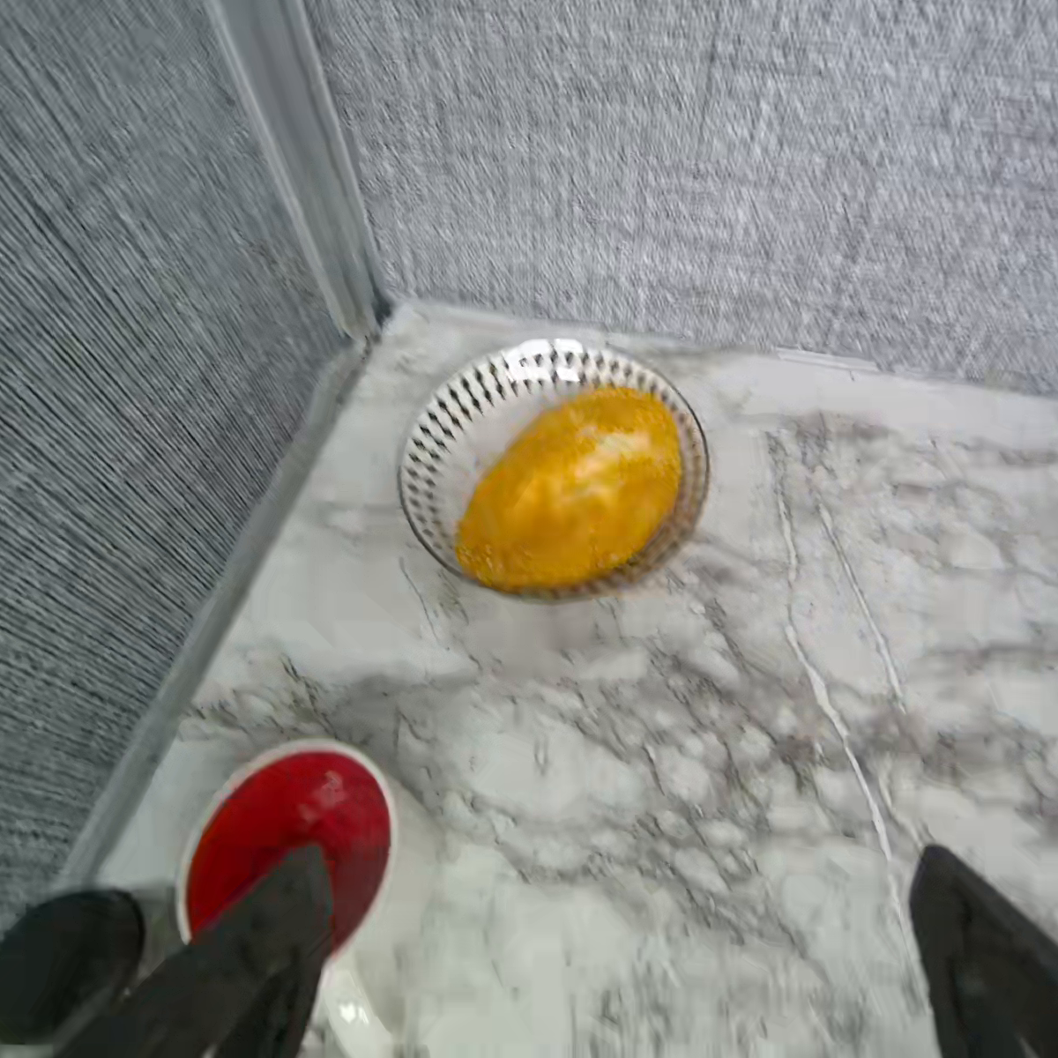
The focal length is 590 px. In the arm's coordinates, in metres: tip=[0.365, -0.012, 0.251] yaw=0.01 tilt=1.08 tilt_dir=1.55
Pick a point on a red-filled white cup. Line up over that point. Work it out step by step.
Red-filled white cup: pixel (292, 816)
Going straight down, the gripper lands at: (583, 947)
Error right in the picture ≈ -0.129 m
Error up in the picture ≈ 0.042 m
Picture right, in the arm's axes = (cos(yaw), sin(yaw)) = (cos(0.01), sin(0.01)) = (1.000, 0.010)
Picture up, in the arm's axes = (-sin(yaw), cos(yaw)) = (-0.010, 1.000)
Move = error right × picture right + error up × picture up = -0.129 × (1.000, 0.010) + 0.042 × (-0.010, 1.000) = (-0.129, 0.041) m
New position = tip + move = (0.365, -0.012) + (-0.129, 0.041) = (0.236, 0.029) m
Length of the move = √((-0.129)² + 0.041²) = 0.135 m
Already lined up (within 0.02 m)? 0.135 ≥ 0.02, so no
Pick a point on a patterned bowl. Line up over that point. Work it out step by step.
Patterned bowl: pixel (475, 404)
Going straight down, the gripper lands at: (583, 947)
Error right in the picture ≈ -0.085 m
Error up in the picture ≈ 0.313 m
Picture right, in the arm's axes = (cos(yaw), sin(yaw)) = (cos(0.01), sin(0.01)) = (1.000, 0.010)
Picture up, in the arm's axes = (-sin(yaw), cos(yaw)) = (-0.010, 1.000)
Move = error right × picture right + error up × picture up = -0.085 × (1.000, 0.010) + 0.313 × (-0.010, 1.000) = (-0.088, 0.312) m
New position = tip + move = (0.365, -0.012) + (-0.088, 0.312) = (0.277, 0.300) m
Length of the move = √((-0.088)² + 0.312²) = 0.324 m
Already lined up (within 0.02 m)? 0.324 ≥ 0.02, so no
